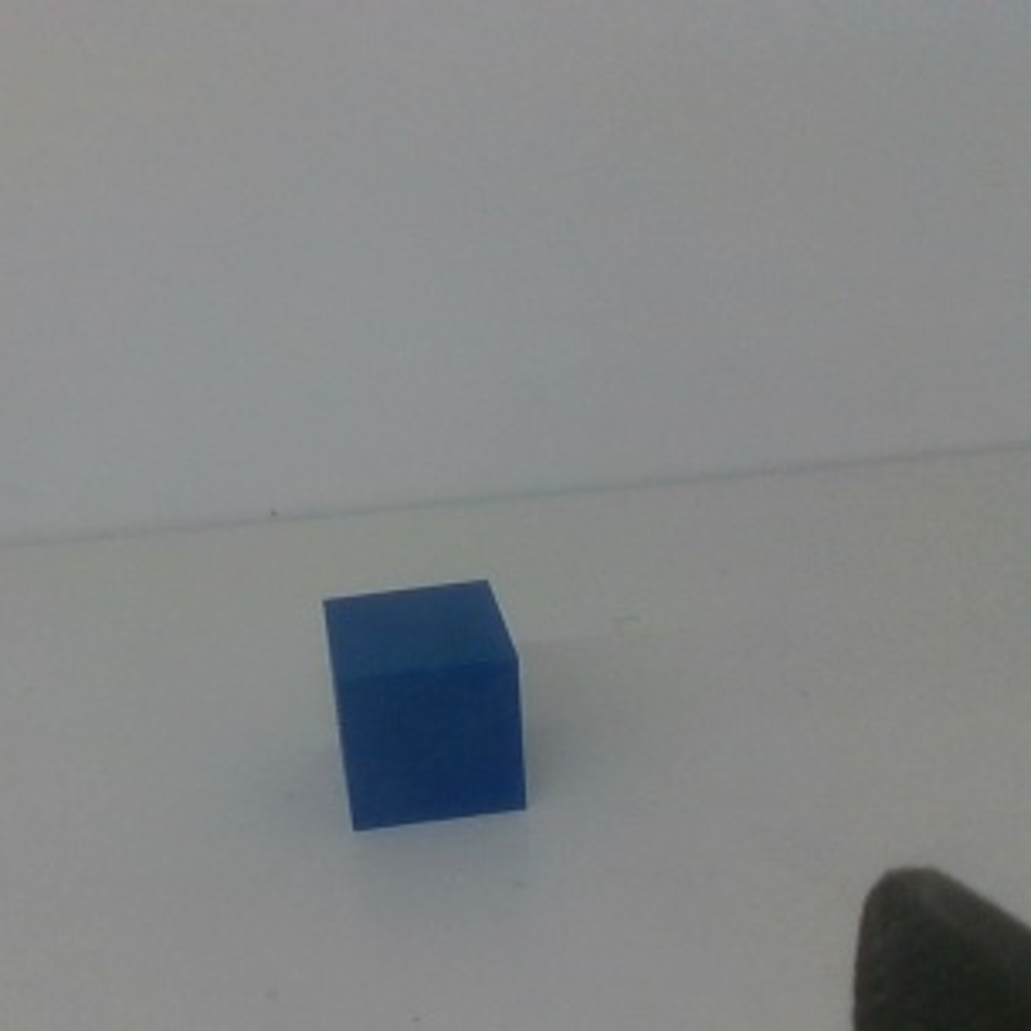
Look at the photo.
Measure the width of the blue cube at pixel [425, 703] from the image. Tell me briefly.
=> 5.1 cm, roughly.
